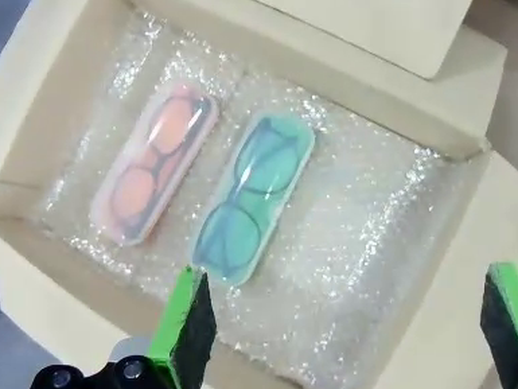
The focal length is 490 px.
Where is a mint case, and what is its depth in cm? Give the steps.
Location: (253, 195)
Opposite edges: (215, 277), (292, 114)
Size in pixels = √((292 - 215)² + (277 - 114)²) = 180 px
Actual size ≈ 15.7 cm
Distance = focal length · actual size / size in pixels = 490 · 15.7 / 180 = 42.7 cm
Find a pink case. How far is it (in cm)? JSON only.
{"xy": [155, 159], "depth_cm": 45.1}
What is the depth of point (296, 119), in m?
0.448
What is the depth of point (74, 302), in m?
0.339
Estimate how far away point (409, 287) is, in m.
0.353
